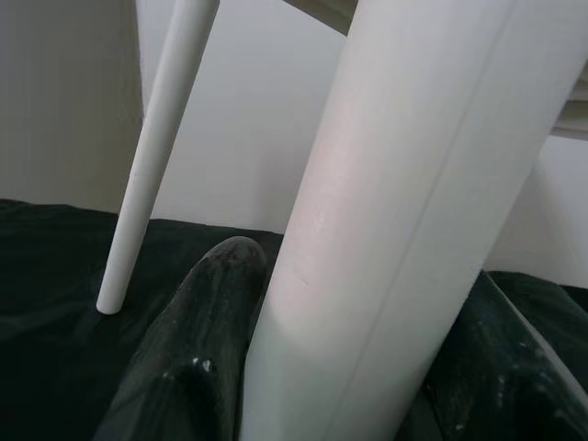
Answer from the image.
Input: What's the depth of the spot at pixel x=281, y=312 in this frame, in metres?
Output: Estimated at 0.064 m.
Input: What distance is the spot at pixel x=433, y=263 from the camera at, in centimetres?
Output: The depth is 5.8 cm.
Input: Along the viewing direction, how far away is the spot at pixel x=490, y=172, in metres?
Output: I'd estimate 0.056 m.
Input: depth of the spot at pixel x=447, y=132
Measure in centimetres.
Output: Roughly 5.5 cm.
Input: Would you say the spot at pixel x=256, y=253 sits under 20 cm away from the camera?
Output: Yep.
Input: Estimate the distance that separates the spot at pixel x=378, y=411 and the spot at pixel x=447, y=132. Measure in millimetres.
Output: About 47 mm apart.
